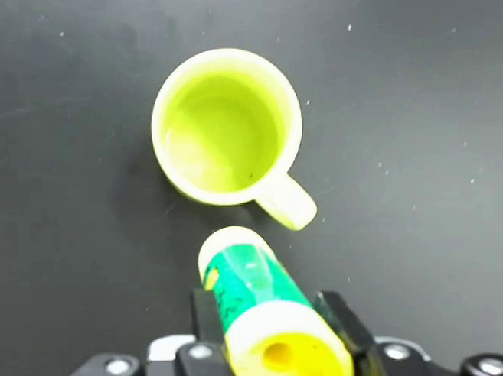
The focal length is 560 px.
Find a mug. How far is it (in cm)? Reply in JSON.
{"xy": [227, 106], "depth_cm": 39.7}
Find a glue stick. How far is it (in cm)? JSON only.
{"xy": [289, 354], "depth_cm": 14.6}
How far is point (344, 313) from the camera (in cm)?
15.2
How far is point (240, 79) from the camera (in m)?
0.35
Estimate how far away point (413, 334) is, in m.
0.43
